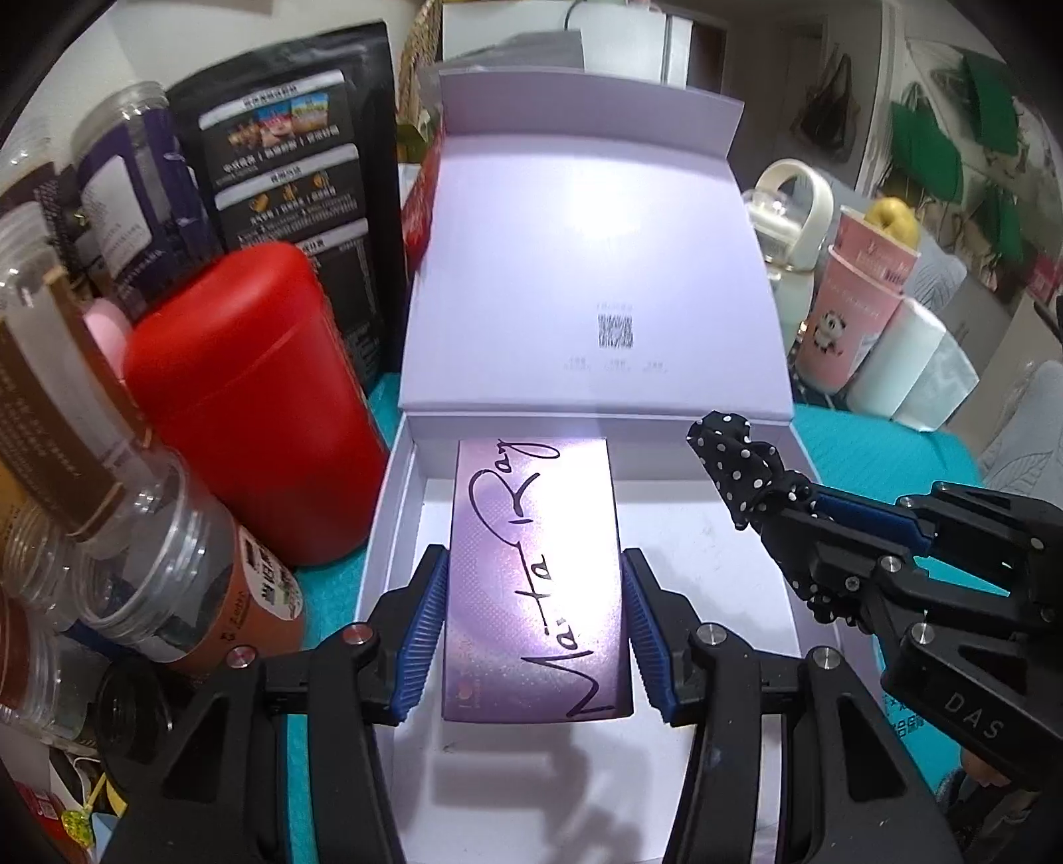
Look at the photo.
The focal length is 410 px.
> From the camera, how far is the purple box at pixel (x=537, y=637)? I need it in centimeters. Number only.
10.0
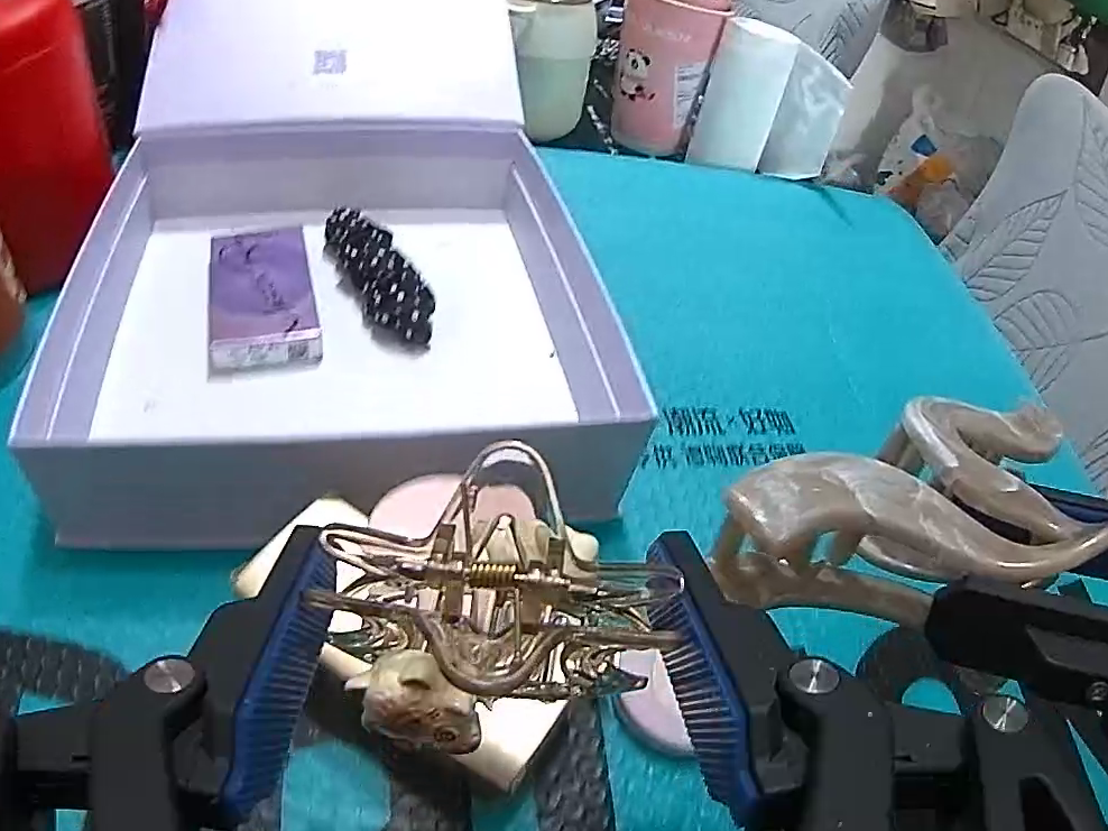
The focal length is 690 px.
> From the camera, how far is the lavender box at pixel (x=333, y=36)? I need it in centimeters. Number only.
37.4
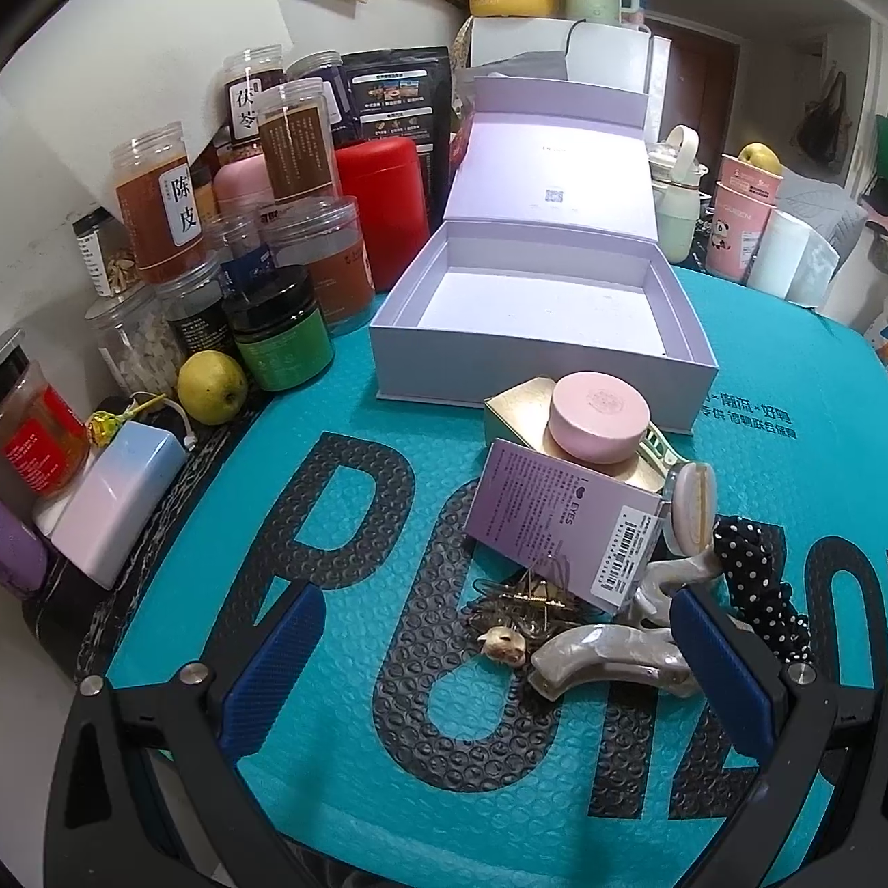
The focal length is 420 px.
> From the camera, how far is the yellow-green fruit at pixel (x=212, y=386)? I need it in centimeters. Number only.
24.4
